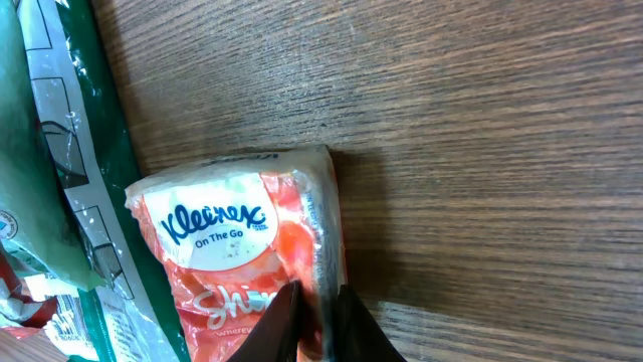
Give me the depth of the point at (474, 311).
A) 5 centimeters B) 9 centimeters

B)

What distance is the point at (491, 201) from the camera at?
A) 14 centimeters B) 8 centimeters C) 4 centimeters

B)

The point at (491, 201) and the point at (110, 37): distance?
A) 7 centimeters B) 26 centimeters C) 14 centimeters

C)

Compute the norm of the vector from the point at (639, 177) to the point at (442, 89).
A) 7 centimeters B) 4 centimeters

B)

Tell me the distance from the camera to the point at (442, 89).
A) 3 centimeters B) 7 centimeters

B)

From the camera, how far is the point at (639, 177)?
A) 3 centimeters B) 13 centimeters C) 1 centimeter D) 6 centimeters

D)

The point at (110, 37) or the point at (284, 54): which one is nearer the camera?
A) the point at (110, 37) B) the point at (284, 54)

B)

